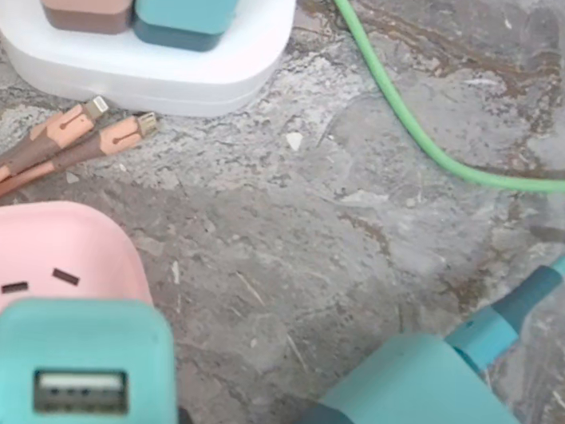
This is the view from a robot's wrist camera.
(1) Give me the range from the camera to the point at 79,123. I need it in cm.
Solution: 16.8 cm
(2) How far is the point at 541,259 from me, looking through this camera? I need it in cm.
Solution: 21.1 cm
(3) I need to know: is the point at 123,114 over 36 cm from the camera? Answer yes or no.
Solution: no
(4) Which is at a greater distance from the camera, the point at 168,406 or the point at 191,217?
Solution: the point at 191,217
(5) How far away does the point at 331,190 sit from the point where this was shot? I need it in cm.
Solution: 19.7 cm
(6) Estimate the camera's range to the point at 527,354. I need it in cm.
Solution: 20.4 cm
